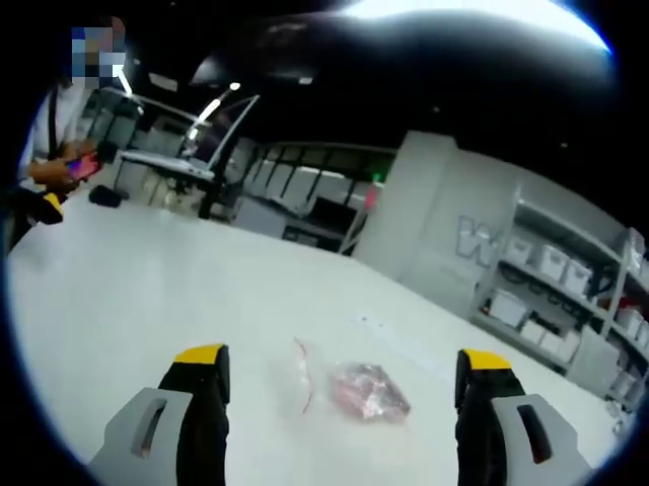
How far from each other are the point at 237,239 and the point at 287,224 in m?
1.72

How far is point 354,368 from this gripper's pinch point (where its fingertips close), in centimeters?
10.3

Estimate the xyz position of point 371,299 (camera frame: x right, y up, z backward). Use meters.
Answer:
(0.090, -0.125, -0.560)

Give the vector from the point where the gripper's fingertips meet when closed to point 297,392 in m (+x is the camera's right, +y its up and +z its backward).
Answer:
(-0.047, -0.070, -0.033)

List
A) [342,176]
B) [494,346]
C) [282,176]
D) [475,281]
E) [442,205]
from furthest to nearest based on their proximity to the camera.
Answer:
[282,176] → [342,176] → [442,205] → [475,281] → [494,346]

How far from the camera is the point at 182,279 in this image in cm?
23.4

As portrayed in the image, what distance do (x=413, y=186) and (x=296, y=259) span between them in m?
2.48

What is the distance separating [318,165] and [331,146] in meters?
0.51

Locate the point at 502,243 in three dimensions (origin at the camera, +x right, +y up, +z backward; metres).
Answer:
(1.473, 0.078, -1.517)

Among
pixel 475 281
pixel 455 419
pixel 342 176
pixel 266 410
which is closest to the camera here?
pixel 266 410

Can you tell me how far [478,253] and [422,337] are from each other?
2307 millimetres

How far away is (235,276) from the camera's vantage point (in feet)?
1.08

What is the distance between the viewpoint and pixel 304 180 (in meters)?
4.47

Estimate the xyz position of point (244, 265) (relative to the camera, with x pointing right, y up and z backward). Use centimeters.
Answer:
(-18.4, -2.7, -39.8)

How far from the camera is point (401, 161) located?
9.150ft

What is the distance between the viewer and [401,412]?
0.511 ft

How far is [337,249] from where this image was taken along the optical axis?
288.3cm

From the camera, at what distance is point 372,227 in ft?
9.41

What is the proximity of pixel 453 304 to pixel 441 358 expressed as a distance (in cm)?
228.0

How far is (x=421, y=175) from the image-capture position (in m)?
2.60

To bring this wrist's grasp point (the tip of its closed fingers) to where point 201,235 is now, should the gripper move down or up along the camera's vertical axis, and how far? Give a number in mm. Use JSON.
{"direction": "up", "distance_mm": 95}

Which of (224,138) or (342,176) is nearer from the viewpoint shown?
(224,138)

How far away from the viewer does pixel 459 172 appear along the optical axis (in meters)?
2.40

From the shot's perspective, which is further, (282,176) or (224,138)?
(282,176)

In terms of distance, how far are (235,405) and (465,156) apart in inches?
127.76

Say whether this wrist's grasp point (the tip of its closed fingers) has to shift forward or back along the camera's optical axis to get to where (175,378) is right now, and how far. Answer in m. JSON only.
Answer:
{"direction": "back", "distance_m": 0.070}

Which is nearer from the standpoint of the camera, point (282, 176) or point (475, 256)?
point (475, 256)
